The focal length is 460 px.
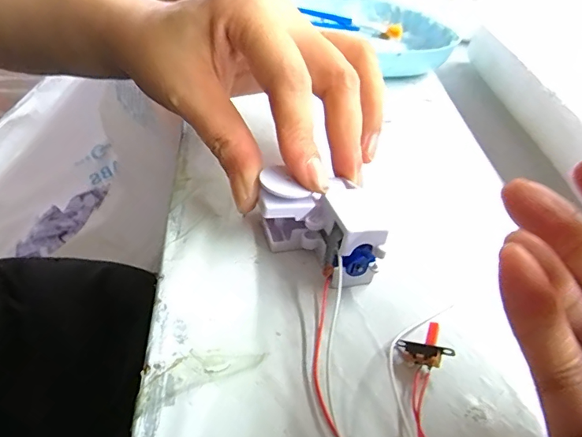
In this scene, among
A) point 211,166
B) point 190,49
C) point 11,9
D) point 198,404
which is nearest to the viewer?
point 198,404

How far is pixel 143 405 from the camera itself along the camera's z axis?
135 millimetres

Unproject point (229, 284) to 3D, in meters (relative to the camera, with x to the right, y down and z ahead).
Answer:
(-0.023, 0.025, 0.174)

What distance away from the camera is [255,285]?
0.567ft

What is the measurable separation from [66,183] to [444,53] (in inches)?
27.60

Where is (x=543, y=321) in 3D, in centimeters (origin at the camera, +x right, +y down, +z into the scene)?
(6.0, 2.5, 11.1)

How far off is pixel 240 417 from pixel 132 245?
422mm

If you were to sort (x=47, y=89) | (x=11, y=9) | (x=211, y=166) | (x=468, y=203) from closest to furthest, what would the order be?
(x=211, y=166) → (x=468, y=203) → (x=11, y=9) → (x=47, y=89)

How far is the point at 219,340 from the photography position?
15.3 cm

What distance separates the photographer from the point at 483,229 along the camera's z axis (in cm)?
25.0

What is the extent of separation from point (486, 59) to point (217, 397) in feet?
1.00

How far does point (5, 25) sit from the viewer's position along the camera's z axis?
0.30 m

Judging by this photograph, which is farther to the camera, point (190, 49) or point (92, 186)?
point (92, 186)

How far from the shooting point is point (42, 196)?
2.593 ft

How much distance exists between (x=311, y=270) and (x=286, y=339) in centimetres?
3.4

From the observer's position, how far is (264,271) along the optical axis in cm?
18.0

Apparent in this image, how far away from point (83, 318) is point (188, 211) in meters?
0.19

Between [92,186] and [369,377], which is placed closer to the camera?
[369,377]

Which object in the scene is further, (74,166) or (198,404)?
(74,166)

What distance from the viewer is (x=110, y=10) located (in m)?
0.23

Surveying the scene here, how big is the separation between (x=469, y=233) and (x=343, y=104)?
4.49 inches

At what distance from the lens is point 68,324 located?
1.089 feet

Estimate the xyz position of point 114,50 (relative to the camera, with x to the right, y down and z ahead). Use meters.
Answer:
(-0.088, -0.083, 0.231)
